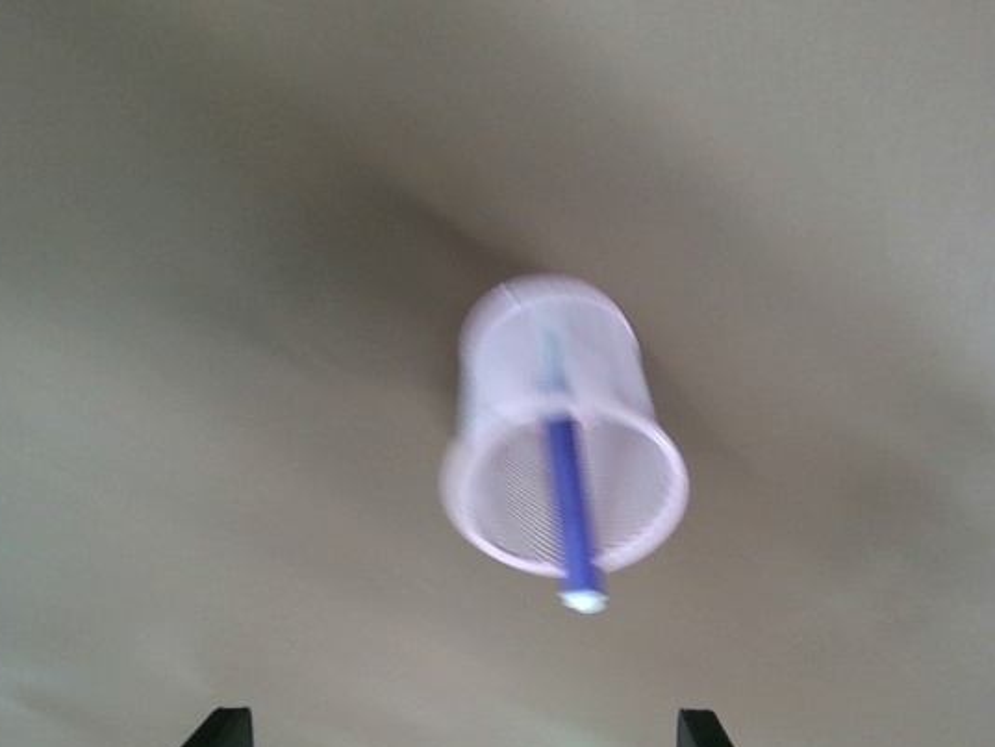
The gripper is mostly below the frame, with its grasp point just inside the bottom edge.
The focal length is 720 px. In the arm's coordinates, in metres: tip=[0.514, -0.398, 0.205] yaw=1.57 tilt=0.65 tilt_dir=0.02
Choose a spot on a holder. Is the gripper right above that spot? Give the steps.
Holder: at (516, 512)
Where the gripper would land: (474, 271)
Error right in the picture ~ 0.015 m
Error up in the picture ~ -0.076 m
Picture right, in the arm's axes = (cos(yaw), sin(yaw)) = (cos(1.57), sin(1.57)) = (0.001, 1.000)
Picture up, in the arm's axes = (-sin(yaw), cos(yaw)) = (-1.000, 0.001)
Move = error right * picture right + error up * picture up = 0.015 * (0.001, 1.000) + (-0.076) * (-1.000, 0.001) = (0.076, 0.015) m
Goal = tip + move = (0.514, -0.398) + (0.076, 0.015) = (0.590, -0.383) m
Distance to move = sqrt(0.076**2 + 0.015**2) = 0.077 m
Lined up (within 0.02 m)? 0.077 >= 0.02, so no
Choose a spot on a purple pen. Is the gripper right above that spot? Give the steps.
Purple pen: at (567, 499)
Where the gripper would land: (474, 271)
Error right in the picture ~ 0.038 m
Error up in the picture ~ -0.073 m
Picture right, in the arm's axes = (cos(yaw), sin(yaw)) = (cos(1.57), sin(1.57)) = (0.001, 1.000)
Picture up, in the arm's axes = (-sin(yaw), cos(yaw)) = (-1.000, 0.001)
Move = error right * picture right + error up * picture up = 0.038 * (0.001, 1.000) + (-0.073) * (-1.000, 0.001) = (0.073, 0.038) m
Goal = tip + move = (0.514, -0.398) + (0.073, 0.038) = (0.587, -0.360) m
Distance to move = sqrt(0.073**2 + 0.038**2) = 0.082 m
Lined up (within 0.02 m)? 0.082 >= 0.02, so no
